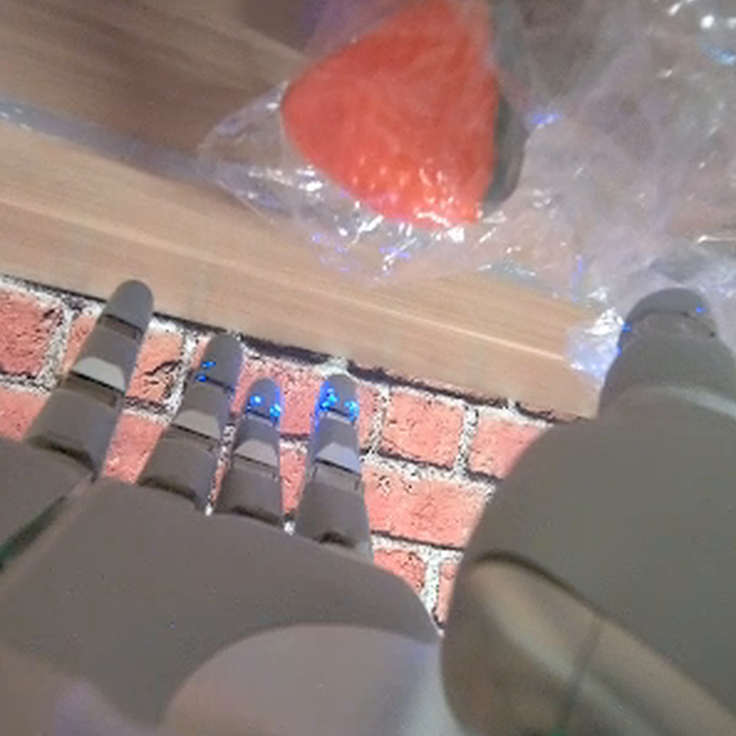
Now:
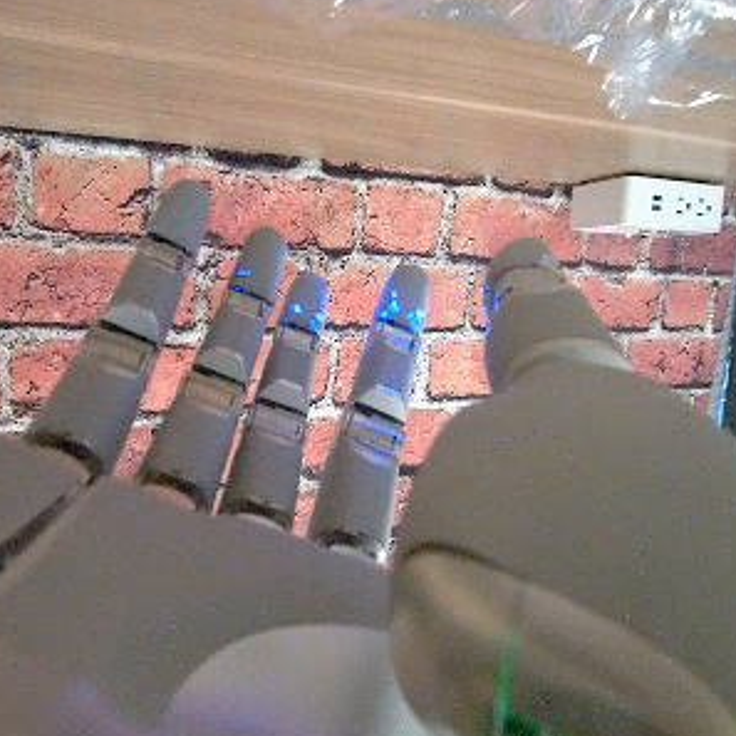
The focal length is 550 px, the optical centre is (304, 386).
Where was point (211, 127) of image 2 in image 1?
[247, 318]
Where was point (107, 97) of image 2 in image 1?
[153, 280]
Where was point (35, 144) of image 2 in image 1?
[79, 306]
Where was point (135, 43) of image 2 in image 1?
[183, 244]
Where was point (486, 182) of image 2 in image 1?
[509, 405]
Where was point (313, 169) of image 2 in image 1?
[339, 368]
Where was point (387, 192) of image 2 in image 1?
[409, 400]
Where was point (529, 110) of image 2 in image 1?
[555, 354]
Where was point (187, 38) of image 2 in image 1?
[232, 248]
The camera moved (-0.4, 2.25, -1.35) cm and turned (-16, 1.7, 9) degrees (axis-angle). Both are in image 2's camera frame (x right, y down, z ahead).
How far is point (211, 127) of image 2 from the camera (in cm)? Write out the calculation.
In image 1: (247, 318)
Lens distortion: small, but non-square pixels can throw off triangulation
Depth by eye ≈ 39.7 cm
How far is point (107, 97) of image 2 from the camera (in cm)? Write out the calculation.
In image 1: (153, 280)
Lens distortion: small, but non-square pixels can throw off triangulation
Depth by eye ≈ 34.4 cm
